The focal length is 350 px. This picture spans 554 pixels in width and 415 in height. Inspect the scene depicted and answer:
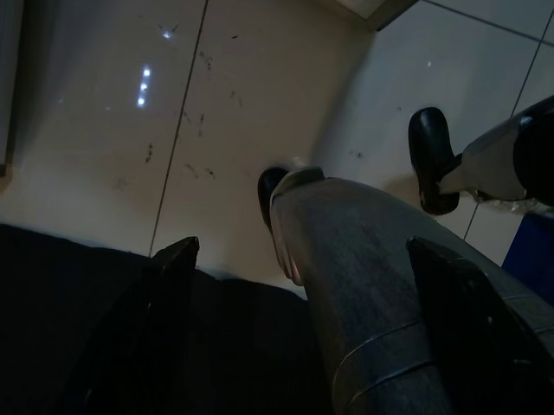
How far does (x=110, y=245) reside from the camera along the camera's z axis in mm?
620

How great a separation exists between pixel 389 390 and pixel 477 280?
0.127ft

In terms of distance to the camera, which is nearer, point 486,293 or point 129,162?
point 486,293

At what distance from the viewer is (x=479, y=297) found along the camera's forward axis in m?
0.078

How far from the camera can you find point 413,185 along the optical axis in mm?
638

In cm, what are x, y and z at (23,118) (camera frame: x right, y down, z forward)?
(-41.6, -14.6, 55.7)

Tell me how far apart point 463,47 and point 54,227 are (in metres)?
0.782

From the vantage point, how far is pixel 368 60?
583 millimetres

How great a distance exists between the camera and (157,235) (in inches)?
24.48

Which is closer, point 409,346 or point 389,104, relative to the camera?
point 409,346

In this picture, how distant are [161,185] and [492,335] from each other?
59.1 centimetres

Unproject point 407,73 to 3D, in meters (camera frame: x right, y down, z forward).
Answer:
(0.225, -0.232, 0.592)

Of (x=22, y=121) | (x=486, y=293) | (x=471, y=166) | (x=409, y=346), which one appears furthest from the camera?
(x=22, y=121)

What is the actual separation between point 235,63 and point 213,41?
0.154 ft

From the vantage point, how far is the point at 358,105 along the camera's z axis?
600mm

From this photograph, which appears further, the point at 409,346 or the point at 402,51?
the point at 402,51

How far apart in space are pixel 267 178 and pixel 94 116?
0.306 m

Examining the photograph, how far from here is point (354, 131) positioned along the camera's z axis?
0.610 m

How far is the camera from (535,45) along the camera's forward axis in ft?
1.948

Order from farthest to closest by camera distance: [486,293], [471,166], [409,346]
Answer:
[471,166] → [409,346] → [486,293]

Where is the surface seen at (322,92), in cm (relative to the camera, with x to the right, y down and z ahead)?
(7.7, -19.8, 59.0)

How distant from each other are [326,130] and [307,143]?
41 millimetres

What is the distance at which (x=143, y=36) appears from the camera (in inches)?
21.35
